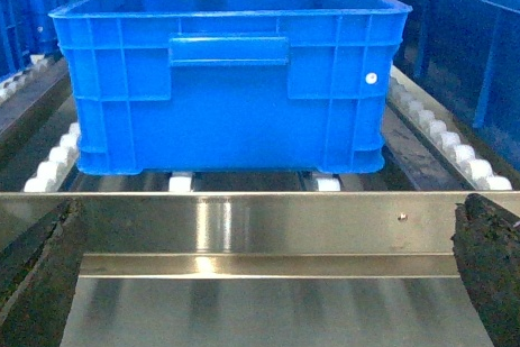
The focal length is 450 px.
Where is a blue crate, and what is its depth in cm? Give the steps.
Location: (229, 72)
Endpoints: (68, 64), (392, 61)
Span in the image = √((392 − 68)² + (64 − 61)²) = 324 px
True span ≈ 29.4 cm
Depth = focal length × true span / span in the image = 450 × 29.4 / 324 = 40.8 cm
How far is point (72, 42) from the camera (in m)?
0.396
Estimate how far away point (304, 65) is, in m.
0.399
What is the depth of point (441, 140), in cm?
53.3
